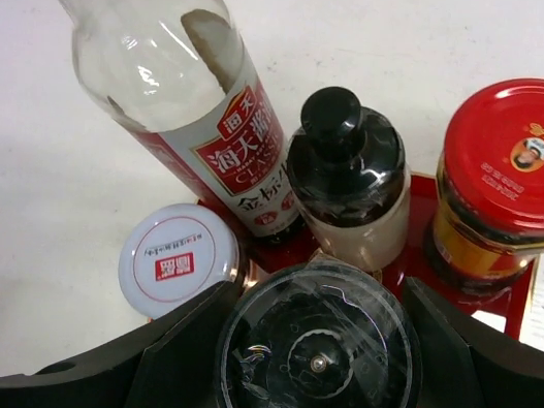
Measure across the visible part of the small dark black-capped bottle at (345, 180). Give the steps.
Real size ~ 5.4 cm
Edges: (296, 197), (405, 160)
Size in pixels = sqrt((405 - 296)**2 + (197 - 160)**2) = 115 px
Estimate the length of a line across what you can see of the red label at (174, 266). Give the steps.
Real size ~ 2.0 cm
Edges: (155, 271), (193, 262)
Size in pixels = sqrt((193 - 155)**2 + (271 - 262)**2) = 39 px
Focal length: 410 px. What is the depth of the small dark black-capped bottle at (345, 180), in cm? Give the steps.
Distance = focal length * real size / size in pixels = 410 * 5.4 / 115 = 19.3 cm
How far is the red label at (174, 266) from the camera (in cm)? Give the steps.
Distance = focal length * real size / size in pixels = 410 * 2.0 / 39 = 21.0 cm
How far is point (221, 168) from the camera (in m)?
0.189
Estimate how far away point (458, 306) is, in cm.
26.7
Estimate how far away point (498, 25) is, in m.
0.341
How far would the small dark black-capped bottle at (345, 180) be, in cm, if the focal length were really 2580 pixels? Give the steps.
Distance = focal length * real size / size in pixels = 2580 * 5.4 / 115 = 121.1 cm
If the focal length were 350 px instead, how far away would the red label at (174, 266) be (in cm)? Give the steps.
Distance = focal length * real size / size in pixels = 350 * 2.0 / 39 = 17.9 cm
